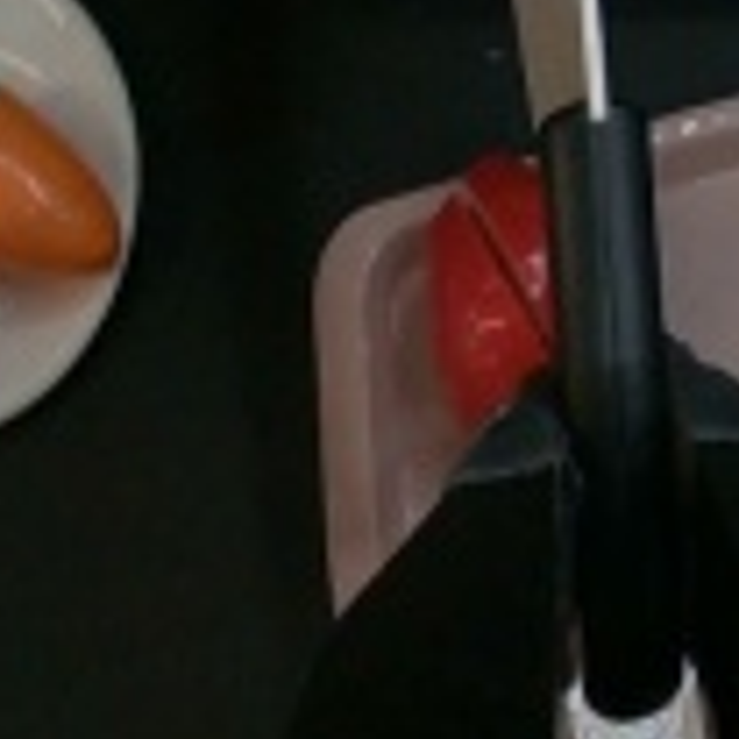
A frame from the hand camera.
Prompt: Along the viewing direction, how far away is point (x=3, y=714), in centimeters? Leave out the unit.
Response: 30.8

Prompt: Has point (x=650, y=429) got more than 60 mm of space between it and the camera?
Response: yes

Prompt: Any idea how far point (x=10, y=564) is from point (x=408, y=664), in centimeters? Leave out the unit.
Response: 24.3

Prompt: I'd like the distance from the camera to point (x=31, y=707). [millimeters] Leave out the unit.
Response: 308

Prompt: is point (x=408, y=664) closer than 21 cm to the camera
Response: yes

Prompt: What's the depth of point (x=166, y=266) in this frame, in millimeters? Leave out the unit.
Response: 317

